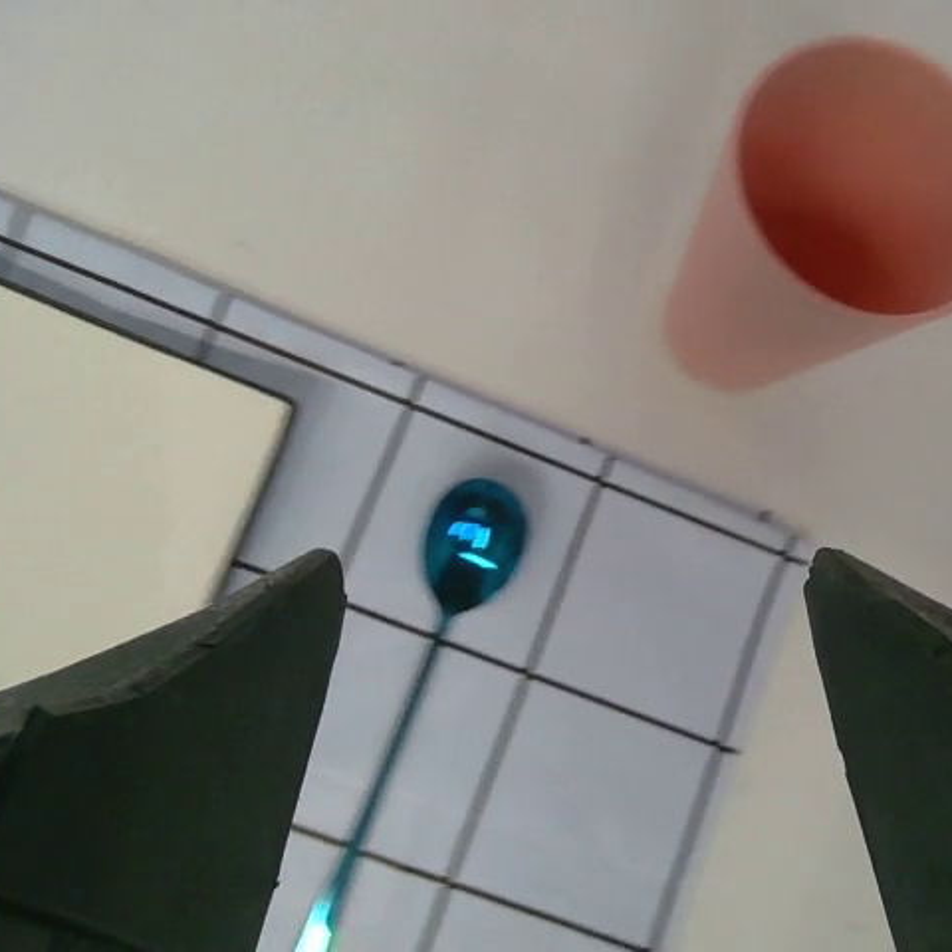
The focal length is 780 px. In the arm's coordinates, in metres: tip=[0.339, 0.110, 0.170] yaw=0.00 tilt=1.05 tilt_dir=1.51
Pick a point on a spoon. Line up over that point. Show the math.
Spoon: at (478, 526)
Where the gripper would land: (530, 578)
Error right in the image ≈ -0.021 m
Error up in the image ≈ 0.018 m
Image right, in the arm's axes = (cos(yaw), sin(yaw)) = (cos(0.00), sin(0.00)) = (1.000, 0.000)
Image up, in the arm's axes = (-sin(yaw), cos(yaw)) = (0.000, 1.000)
Move = error right × image right + error up × image up = -0.021 × (1.000, 0.000) + 0.018 × (0.000, 1.000) = (-0.021, 0.018) m
Goal = tip + move = (0.339, 0.110) + (-0.021, 0.018) = (0.318, 0.128) m
Distance to move = √((-0.021)² + 0.018²) = 0.028 m
Lined up before the move (within 0.02 m)? 0.028 ≥ 0.02, so no
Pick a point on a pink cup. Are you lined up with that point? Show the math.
Pink cup: at (857, 213)
Where the gripper would land: (530, 578)
Error right in the image ≈ 0.110 m
Error up in the image ≈ 0.125 m
Image right, in the arm's axes = (cos(yaw), sin(yaw)) = (cos(0.00), sin(0.00)) = (1.000, 0.000)
Image up, in the arm's axes = (-sin(yaw), cos(yaw)) = (0.000, 1.000)
Move = error right × image right + error up × image up = 0.110 × (1.000, 0.000) + 0.125 × (0.000, 1.000) = (0.110, 0.125) m
Goal = tip + move = (0.339, 0.110) + (0.110, 0.125) = (0.449, 0.235) m
Distance to move = √(0.110² + 0.125²) = 0.167 m
Lined up (within 0.02 m)? 0.167 ≥ 0.02, so no
